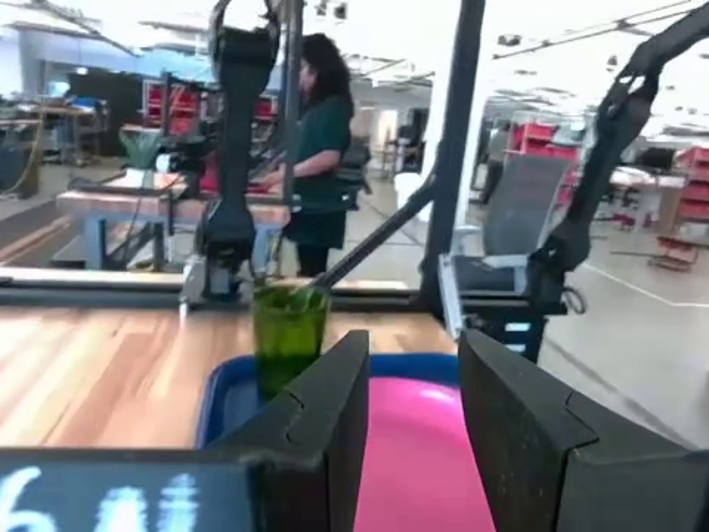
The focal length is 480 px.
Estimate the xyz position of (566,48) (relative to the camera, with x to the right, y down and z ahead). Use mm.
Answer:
(1980, -2033, 4365)

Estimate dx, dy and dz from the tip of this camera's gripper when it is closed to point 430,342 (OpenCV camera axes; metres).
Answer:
(0.103, 0.097, 0.624)

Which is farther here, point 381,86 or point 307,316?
point 381,86

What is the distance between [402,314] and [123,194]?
133.3cm

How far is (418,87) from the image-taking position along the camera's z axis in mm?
4520

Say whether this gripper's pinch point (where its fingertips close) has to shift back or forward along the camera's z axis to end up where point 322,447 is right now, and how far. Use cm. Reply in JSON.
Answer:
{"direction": "back", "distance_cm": 5.1}

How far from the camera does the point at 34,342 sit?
627 mm

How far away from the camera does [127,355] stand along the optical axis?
0.618 meters

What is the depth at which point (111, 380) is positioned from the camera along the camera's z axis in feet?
1.828

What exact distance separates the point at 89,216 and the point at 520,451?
188.9cm

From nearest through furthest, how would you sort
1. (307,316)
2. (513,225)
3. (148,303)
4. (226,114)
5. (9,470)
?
(9,470) → (307,316) → (226,114) → (148,303) → (513,225)

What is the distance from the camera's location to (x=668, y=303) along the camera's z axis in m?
3.726

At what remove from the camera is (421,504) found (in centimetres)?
39.7

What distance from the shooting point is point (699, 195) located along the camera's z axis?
4850mm

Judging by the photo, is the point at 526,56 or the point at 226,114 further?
the point at 526,56

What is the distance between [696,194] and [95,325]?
5.800 metres

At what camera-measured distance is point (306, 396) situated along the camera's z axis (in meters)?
0.073

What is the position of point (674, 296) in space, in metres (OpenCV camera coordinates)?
(2.707, 0.256, 3.896)

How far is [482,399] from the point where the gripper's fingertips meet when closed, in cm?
2.4

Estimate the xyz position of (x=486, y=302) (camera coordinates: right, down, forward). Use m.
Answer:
(0.240, 0.066, 0.855)

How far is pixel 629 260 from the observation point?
16.145 ft

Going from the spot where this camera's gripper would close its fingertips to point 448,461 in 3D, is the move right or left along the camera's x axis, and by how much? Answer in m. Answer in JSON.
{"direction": "right", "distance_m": 0.076}

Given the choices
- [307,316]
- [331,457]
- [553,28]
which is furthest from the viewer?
[553,28]

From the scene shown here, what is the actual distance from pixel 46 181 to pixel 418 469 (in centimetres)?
573.4

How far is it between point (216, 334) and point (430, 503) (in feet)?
1.347

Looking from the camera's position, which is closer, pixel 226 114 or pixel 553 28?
pixel 226 114

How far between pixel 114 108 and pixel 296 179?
12.694 ft
